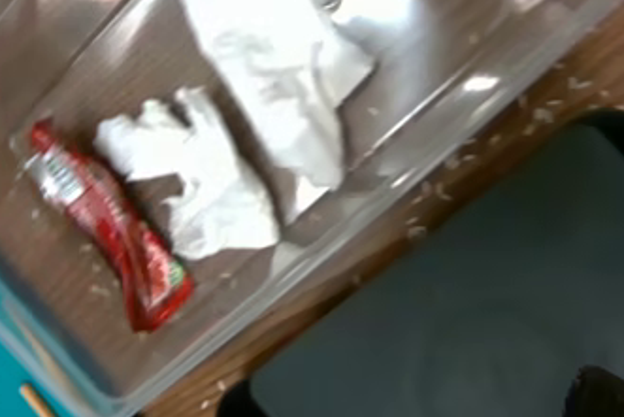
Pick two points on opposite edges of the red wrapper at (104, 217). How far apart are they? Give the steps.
True size ≈ 13.5 cm
Endpoints: (39, 121), (170, 315)
Size in the image = √((170 - 39)² + (315 - 121)²) = 234 px
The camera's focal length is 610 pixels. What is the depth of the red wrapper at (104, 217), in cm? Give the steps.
Distance from the camera = focal length × true size / size in the image = 610 × 13.5 / 234 = 35.2 cm
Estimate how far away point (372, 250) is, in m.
0.350
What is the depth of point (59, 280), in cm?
39.6
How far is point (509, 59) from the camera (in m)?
0.318
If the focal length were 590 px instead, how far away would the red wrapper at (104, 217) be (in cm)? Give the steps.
Distance from the camera = focal length × true size / size in the image = 590 × 13.5 / 234 = 34.0 cm
